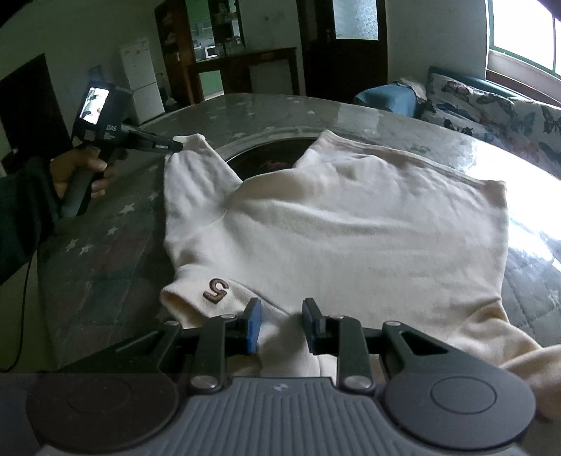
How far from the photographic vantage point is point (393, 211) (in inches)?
9.49

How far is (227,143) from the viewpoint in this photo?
1.417ft

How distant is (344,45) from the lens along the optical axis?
1.894 m

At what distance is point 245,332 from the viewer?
9.8 centimetres

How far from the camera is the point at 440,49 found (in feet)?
3.945

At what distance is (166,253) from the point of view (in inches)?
9.45

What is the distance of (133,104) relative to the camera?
127.29 inches

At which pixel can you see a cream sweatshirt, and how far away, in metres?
(351, 228), 0.229 metres

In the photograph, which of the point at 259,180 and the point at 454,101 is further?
the point at 454,101

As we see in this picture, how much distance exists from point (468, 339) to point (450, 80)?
1.836 metres

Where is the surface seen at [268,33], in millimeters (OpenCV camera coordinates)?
(-145, -2232, 2089)

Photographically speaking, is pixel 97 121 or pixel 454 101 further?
pixel 454 101

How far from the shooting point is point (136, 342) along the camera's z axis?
0.234 feet

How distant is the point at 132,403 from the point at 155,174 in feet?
1.355

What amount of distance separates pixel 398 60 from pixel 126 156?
208.6 cm

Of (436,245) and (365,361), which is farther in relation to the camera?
(436,245)

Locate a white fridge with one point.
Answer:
[140, 77]

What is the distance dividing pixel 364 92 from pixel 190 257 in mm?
1367

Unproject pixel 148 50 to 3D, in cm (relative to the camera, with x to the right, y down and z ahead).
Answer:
(-211.7, -307.8, 286.2)
